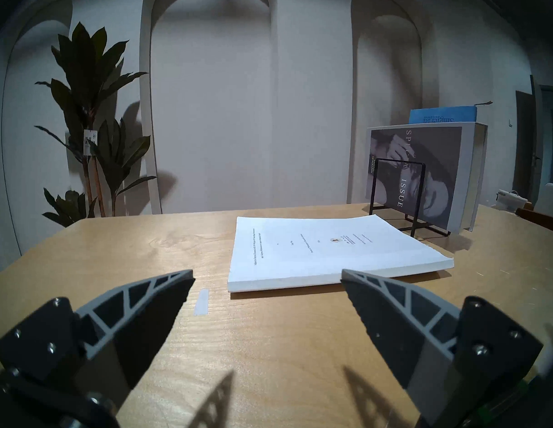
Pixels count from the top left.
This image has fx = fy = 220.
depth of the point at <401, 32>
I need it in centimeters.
I'd estimate 149.6 centimeters.
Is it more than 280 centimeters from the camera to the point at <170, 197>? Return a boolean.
False
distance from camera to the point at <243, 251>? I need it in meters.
Looks like 0.318 meters.
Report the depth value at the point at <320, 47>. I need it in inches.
I'd estimate 49.0 inches.
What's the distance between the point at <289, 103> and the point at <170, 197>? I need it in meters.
About 0.997 meters apart.
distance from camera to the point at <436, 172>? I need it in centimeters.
Maybe 34.6 centimeters.
